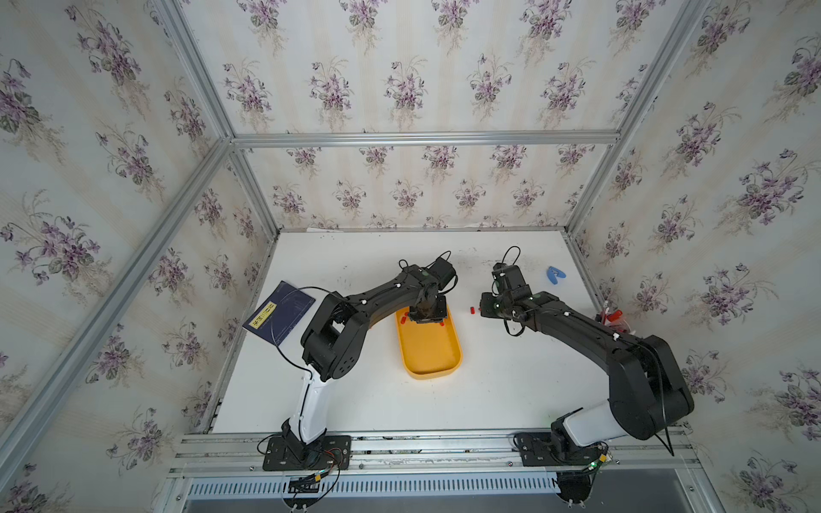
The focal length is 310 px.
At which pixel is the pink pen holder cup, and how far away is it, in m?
(614, 318), 0.861 m
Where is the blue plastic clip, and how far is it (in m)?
(553, 272), 1.082 m
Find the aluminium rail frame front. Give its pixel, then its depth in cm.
(474, 455), 74.9 cm
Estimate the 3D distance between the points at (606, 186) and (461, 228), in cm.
52.2
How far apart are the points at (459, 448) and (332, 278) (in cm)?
64.0
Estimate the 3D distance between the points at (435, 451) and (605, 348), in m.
0.50
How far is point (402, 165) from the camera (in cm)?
106.5
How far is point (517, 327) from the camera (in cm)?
96.7
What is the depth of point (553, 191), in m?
1.15
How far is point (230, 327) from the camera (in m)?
0.98
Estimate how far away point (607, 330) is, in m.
0.52
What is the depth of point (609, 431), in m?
0.54
